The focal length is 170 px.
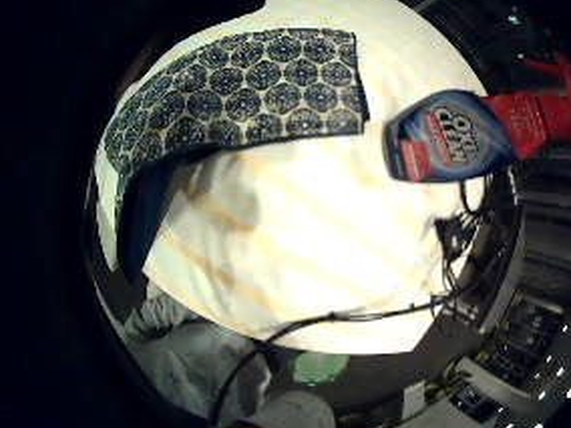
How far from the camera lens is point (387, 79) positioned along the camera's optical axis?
0.553 feet

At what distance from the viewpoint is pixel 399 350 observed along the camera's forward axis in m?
0.221

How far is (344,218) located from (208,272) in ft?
0.614

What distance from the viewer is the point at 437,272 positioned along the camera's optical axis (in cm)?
20.2

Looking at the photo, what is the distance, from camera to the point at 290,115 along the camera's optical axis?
0.172 metres

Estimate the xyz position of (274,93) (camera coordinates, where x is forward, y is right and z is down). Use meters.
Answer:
(0.169, -0.025, -0.144)

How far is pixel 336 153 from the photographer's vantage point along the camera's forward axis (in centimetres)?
18.4

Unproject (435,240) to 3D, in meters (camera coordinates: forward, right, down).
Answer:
(0.196, 0.249, 0.049)

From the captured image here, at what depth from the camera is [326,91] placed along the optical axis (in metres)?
0.164

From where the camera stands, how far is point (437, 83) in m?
0.163

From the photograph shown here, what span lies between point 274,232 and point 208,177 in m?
0.103

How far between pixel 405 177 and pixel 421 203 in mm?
73

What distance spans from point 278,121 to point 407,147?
0.504ft

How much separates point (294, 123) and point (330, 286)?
20.7 centimetres

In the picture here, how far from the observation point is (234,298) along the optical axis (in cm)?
19.7

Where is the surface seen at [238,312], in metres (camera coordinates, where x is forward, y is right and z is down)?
(0.199, -0.074, 0.131)

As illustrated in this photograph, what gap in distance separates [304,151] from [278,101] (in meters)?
0.072

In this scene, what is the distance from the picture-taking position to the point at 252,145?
0.179 meters
